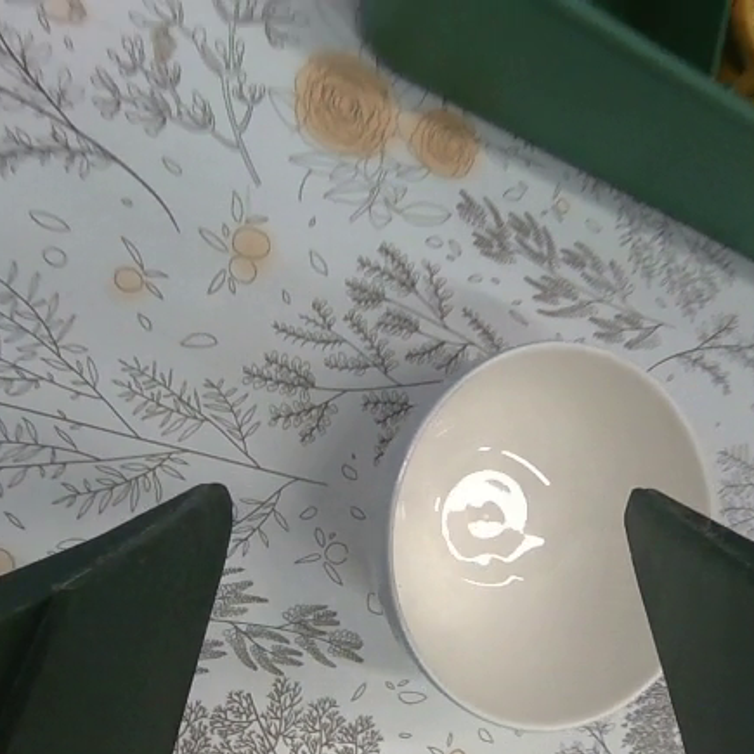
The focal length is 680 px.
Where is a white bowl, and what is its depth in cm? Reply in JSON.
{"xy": [510, 593], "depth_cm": 26.4}
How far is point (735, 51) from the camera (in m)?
0.248
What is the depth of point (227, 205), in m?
0.234
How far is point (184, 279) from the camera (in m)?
0.228
